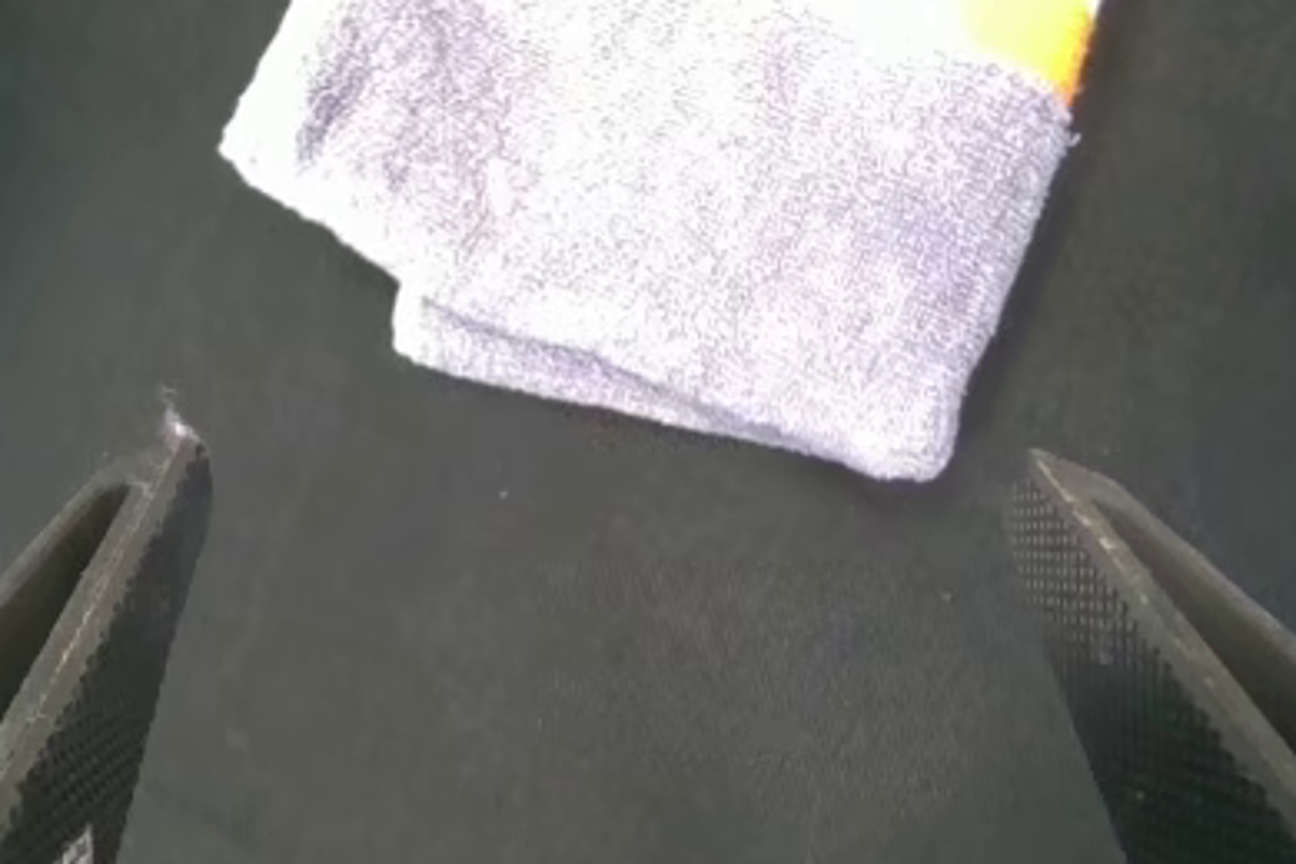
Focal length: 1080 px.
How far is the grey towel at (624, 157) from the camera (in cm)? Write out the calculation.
Actual span: about 16.8 cm
Edge pixels: (262, 71), (1021, 252)
Span in the image = sqrt((1021 - 262)^2 + (252 - 71)^2) = 780 px
Depth = focal length * actual span / span in the image = 1080 * 16.8 / 780 = 23.3 cm
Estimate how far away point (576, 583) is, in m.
0.29
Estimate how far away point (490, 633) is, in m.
0.29
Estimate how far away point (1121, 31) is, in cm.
26.3
